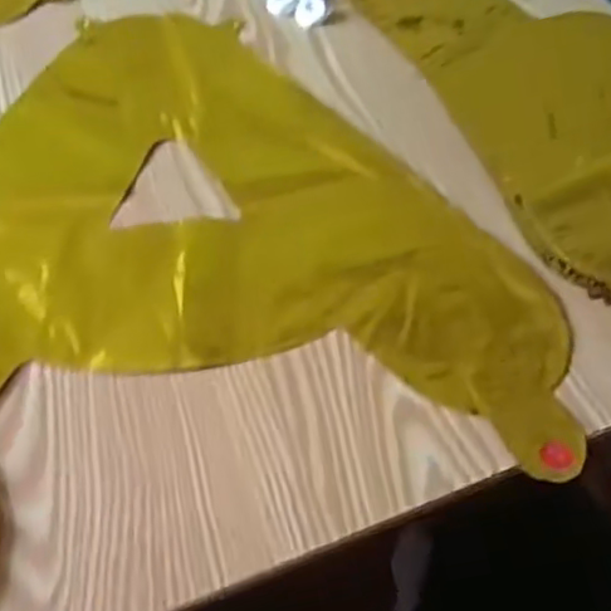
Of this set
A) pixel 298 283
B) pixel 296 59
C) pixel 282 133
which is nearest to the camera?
pixel 298 283

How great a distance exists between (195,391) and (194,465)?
0.037 metres

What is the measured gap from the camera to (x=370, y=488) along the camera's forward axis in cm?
36.1

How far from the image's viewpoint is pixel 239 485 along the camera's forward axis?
1.180ft

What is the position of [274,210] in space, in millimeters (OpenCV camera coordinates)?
(-18, -57, 445)

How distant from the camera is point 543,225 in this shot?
1.489 ft

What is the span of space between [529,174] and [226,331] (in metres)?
0.228

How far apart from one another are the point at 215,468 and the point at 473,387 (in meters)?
0.135

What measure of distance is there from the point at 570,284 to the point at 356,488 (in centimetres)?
17.1

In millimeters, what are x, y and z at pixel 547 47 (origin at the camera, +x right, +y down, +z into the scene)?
(181, -193, 537)

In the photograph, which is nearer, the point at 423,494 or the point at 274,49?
the point at 423,494

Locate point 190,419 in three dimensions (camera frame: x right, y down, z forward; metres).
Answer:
(-0.055, 0.054, 0.376)

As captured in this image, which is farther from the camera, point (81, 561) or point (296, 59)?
point (296, 59)

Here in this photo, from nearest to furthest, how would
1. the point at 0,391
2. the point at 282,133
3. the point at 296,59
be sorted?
the point at 0,391 → the point at 282,133 → the point at 296,59

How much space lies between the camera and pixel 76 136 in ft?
1.538

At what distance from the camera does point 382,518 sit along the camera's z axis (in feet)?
1.167

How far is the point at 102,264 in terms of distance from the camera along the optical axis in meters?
0.418

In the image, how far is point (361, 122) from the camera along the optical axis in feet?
1.617

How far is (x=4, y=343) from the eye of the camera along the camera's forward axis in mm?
388

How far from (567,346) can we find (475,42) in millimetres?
260

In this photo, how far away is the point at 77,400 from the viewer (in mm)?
377

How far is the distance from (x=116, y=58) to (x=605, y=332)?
36.2 cm

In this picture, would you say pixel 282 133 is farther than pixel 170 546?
Yes
